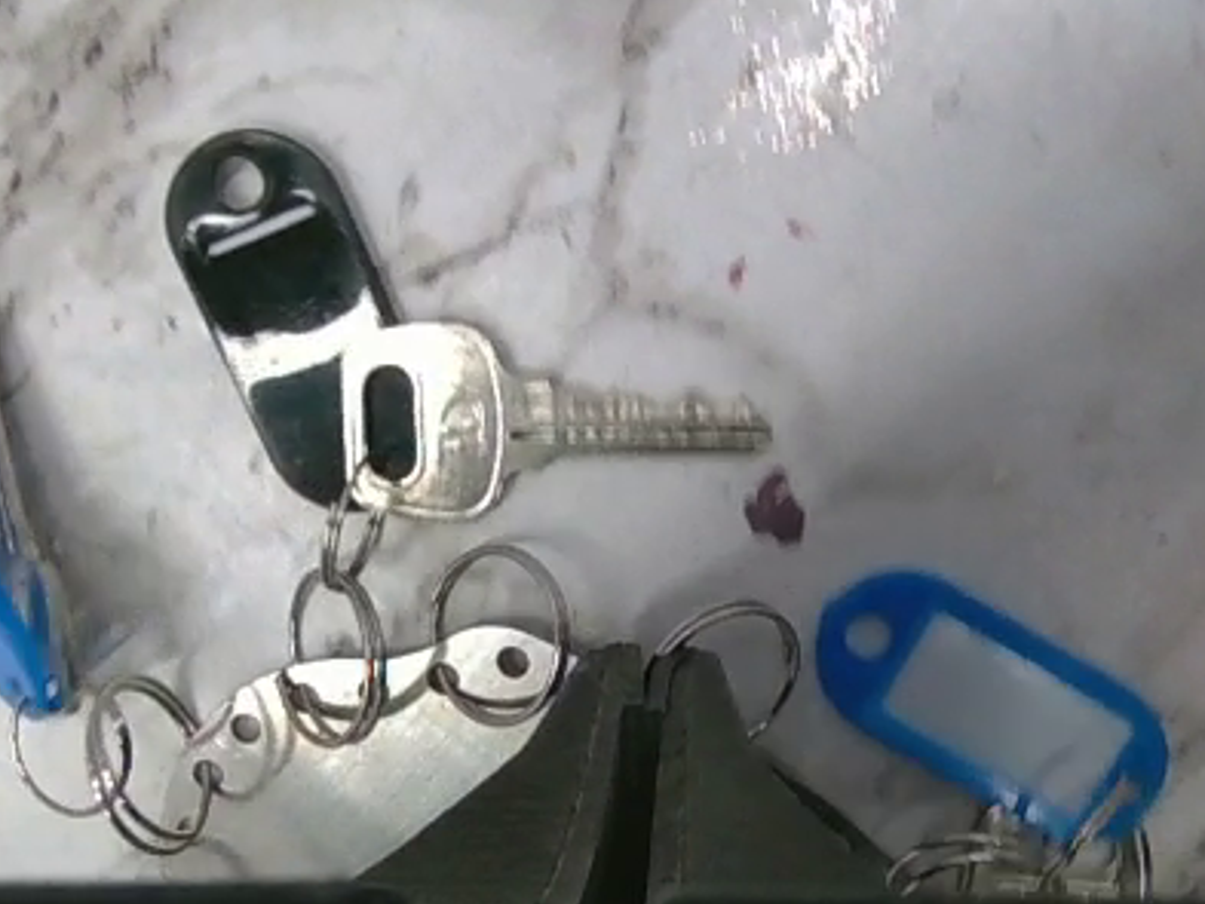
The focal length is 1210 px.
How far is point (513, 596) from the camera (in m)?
0.158
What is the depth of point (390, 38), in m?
0.146
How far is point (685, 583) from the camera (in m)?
0.156
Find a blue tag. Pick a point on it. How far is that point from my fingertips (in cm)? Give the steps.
Where the fingertips would meet: at (654, 679), depth ≈ 14.9 cm
Blue tag: at (921, 663), depth ≈ 15.6 cm
Forward = object depth − fingertip depth = 15.6 − 14.9 = 0.7 cm
Right of the fingertips ≈ 3.4 cm
Down from the fingertips ≈ -0.1 cm
Distance = √(forward² + right² + down²) = √(0.7² + 3.4² + (-0.1)²) = 3.5 cm
